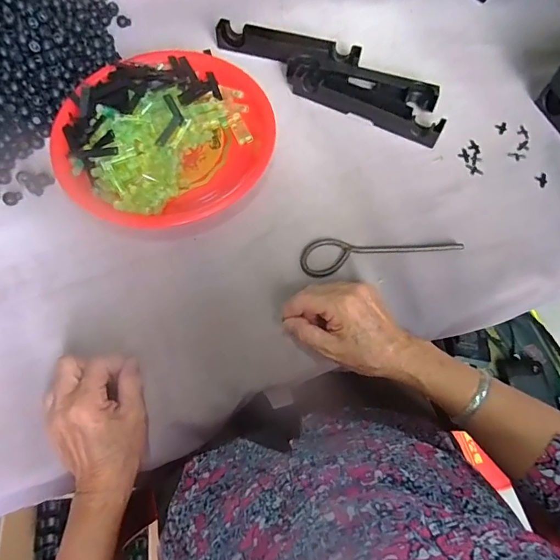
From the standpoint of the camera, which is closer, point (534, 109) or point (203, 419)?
point (203, 419)

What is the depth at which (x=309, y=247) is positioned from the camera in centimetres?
47.8

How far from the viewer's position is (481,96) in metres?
0.571

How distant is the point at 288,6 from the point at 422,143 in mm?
306

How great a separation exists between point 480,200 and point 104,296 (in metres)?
0.439

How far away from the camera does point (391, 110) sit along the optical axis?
545 millimetres

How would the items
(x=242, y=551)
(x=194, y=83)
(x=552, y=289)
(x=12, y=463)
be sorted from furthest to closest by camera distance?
(x=194, y=83) → (x=552, y=289) → (x=12, y=463) → (x=242, y=551)

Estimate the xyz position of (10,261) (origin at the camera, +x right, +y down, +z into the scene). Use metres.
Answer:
(-0.299, -0.021, 0.479)

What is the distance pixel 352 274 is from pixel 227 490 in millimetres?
264

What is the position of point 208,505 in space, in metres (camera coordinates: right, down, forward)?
(-0.074, 0.233, 0.445)

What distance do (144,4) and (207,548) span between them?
713mm

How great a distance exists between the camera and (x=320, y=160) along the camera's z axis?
0.529 meters

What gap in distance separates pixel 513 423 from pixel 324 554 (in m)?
0.204

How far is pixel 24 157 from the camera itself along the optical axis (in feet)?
1.726

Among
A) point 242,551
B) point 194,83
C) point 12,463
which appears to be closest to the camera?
point 242,551

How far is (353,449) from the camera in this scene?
0.421 meters

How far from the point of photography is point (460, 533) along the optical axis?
0.937 ft

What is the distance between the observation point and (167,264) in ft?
1.544

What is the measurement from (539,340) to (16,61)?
992 mm

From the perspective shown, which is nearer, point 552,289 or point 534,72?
point 552,289

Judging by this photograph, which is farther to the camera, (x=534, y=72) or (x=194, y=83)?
(x=534, y=72)

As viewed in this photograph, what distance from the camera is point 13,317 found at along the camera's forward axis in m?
0.450

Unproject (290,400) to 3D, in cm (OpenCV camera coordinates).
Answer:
(1.4, 16.6, 59.3)
